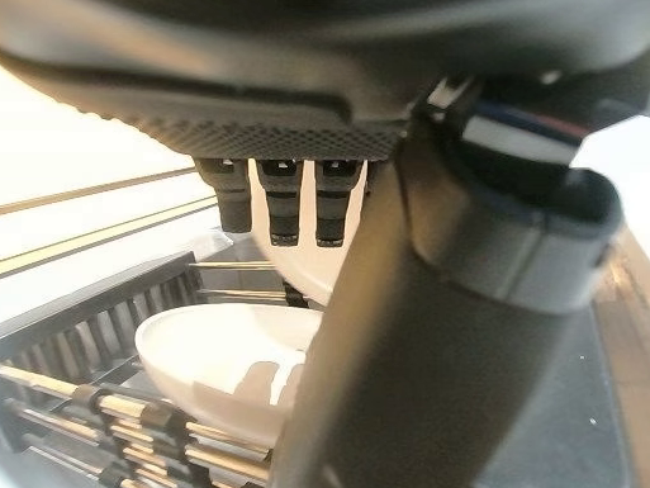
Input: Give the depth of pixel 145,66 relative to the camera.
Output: The camera is separated from pixel 145,66 by 5.2 centimeters.
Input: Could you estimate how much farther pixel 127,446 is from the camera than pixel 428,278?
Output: Compared with pixel 428,278, pixel 127,446 is farther from the lens by 14.7 centimeters.
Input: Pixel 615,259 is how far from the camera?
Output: By my estimate, pixel 615,259 is 15.0 centimeters from the camera.
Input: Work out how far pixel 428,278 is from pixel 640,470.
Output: The real-world distance between pixel 428,278 and pixel 640,470 is approximately 6.7 centimeters.
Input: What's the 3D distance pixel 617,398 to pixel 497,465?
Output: distance from pixel 617,398 to pixel 497,465 is roughly 3.6 centimeters
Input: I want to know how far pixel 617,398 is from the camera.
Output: Relative to the camera, pixel 617,398 sits at a depth of 8.9 centimeters.
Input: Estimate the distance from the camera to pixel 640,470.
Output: The distance from the camera to pixel 640,470 is 7.4 centimeters.
